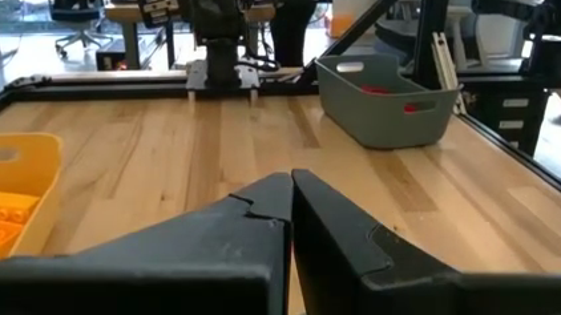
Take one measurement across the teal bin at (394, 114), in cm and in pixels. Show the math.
Physical span ≈ 18.7 cm
Opposite edges: (321, 101), (455, 101)
Span in pixels = 455 - 321 = 134 px
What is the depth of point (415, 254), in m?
0.063
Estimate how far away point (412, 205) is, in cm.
43.1
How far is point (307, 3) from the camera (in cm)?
214.0
